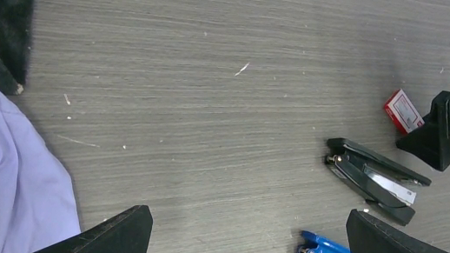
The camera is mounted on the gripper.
how far in front of the tool tip is the black stapler, along the approach
(in cm) Answer in JSON. Answer: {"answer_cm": 19.3}
How far from the camera would you say the pale lilac cloth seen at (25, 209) is, in cm? Answer in JSON. Answer: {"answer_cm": 28.4}
What lateral offset separates the black stapler from the gripper's fingertips, in cm? Answer in JSON. Count left as positive. Answer: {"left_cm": -14.5}
How far laterally do the gripper fingers have to travel to be aligned with the pale lilac cloth, in cm? Answer in JSON. Use signs: + is left. Answer: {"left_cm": 18.9}
